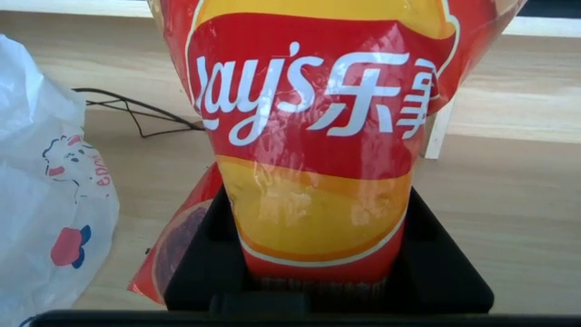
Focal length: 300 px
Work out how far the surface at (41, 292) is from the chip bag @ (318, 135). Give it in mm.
203 millimetres
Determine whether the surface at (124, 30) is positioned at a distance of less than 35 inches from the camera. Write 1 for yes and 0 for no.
1
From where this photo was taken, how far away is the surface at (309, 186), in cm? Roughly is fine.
6 centimetres
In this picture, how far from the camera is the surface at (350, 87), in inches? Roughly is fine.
2 inches
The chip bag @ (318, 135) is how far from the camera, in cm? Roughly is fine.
6 centimetres
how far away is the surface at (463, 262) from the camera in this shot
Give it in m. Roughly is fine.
0.07 metres
